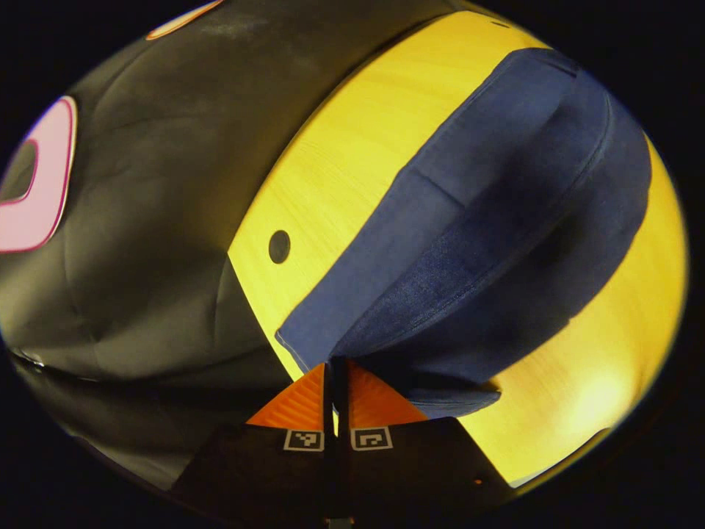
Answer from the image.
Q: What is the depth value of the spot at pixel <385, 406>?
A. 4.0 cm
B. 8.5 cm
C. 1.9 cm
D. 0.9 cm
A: B
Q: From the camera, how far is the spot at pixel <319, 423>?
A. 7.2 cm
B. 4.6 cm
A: A
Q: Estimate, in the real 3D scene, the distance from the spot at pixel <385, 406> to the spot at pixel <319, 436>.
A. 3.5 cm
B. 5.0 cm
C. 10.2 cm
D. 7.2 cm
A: A
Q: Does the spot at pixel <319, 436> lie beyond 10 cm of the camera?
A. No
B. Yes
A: A
